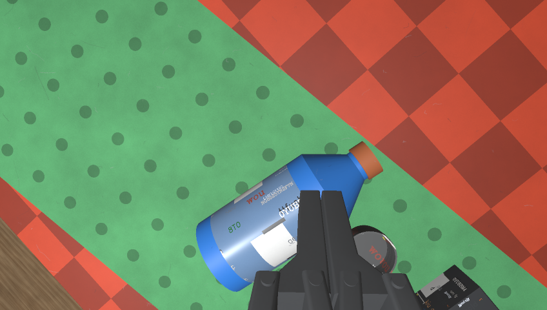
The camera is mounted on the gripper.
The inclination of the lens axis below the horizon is 84 deg.
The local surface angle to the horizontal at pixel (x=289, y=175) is 51 deg.
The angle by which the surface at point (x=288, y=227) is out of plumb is 83 deg.
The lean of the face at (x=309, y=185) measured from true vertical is 67 deg.
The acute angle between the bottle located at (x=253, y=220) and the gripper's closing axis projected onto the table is 35 deg.
